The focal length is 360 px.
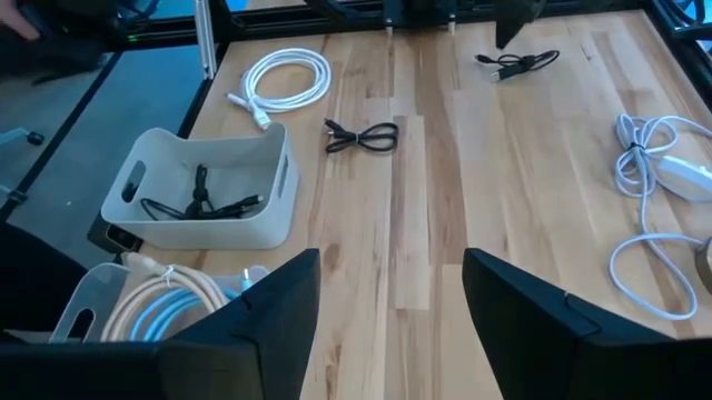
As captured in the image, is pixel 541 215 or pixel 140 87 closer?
pixel 541 215

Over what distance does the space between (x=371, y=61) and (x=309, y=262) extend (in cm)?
57.4

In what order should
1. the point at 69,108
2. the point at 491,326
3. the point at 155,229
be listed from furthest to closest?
the point at 69,108, the point at 155,229, the point at 491,326

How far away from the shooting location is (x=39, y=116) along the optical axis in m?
2.08

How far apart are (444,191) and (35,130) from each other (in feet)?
8.28

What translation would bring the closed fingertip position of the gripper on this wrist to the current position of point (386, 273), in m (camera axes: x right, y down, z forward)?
(0.016, 0.062, 0.291)

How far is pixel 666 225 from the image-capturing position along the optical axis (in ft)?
1.27

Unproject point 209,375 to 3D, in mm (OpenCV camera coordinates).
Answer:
(-19, 21, 44)

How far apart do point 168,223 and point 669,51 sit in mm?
721

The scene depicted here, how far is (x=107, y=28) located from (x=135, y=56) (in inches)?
78.02

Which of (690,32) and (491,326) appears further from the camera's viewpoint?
(690,32)

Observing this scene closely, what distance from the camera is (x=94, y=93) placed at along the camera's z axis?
7.053 ft

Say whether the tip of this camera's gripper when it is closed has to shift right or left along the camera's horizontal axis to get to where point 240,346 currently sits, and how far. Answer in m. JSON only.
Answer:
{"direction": "left", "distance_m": 0.029}

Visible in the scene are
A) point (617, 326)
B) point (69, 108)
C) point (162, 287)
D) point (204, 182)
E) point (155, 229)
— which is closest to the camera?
point (617, 326)

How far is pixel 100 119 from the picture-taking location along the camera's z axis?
2008 millimetres

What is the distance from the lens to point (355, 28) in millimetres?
662

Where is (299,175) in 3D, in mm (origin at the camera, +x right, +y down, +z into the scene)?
(-86, -35, 492)

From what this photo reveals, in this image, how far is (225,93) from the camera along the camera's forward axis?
0.61 m

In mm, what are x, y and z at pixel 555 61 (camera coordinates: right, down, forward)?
(297, -215, 552)

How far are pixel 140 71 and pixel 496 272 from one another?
2.68m

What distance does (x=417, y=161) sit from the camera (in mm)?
480

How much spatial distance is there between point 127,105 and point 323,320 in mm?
2224

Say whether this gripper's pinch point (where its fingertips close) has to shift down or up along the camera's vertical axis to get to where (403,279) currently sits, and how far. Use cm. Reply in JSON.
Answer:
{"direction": "down", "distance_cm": 6.7}

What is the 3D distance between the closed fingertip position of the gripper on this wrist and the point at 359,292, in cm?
29.5

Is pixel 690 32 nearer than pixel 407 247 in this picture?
No

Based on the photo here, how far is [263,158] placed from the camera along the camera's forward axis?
18.97 inches

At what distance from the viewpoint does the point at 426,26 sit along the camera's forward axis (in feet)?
2.08
